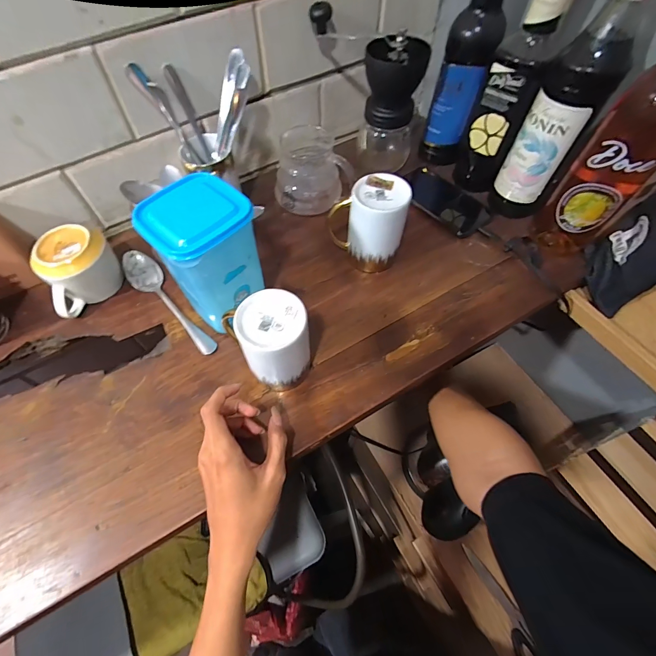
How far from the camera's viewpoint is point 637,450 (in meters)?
0.507

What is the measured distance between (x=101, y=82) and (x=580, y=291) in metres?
0.654

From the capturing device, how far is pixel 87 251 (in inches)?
15.82

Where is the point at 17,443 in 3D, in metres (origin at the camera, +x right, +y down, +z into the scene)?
(-0.342, 0.128, 0.337)

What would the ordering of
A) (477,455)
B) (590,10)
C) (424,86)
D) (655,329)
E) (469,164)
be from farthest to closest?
(424,86), (469,164), (655,329), (590,10), (477,455)

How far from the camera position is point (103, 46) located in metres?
0.367

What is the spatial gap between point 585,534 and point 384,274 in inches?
13.30

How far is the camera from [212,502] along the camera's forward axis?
0.280 meters

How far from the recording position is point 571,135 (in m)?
0.422

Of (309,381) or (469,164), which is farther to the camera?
(469,164)

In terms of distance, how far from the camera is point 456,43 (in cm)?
47.7

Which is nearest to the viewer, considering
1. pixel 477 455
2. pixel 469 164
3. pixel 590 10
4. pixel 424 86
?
pixel 477 455

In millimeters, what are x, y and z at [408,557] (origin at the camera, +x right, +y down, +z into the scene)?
(180, 520, 731)

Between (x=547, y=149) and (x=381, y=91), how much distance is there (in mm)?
233

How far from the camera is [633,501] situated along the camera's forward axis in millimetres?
503

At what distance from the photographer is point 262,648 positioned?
3.076ft

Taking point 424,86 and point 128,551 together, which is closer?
point 128,551

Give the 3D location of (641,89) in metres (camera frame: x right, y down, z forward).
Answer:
(0.303, -0.230, 0.358)

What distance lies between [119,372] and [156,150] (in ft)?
1.009

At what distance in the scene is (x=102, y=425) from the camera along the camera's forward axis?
0.351 metres

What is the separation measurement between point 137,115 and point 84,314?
0.265 meters

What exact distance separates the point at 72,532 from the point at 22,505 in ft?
0.216

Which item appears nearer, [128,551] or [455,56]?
[128,551]
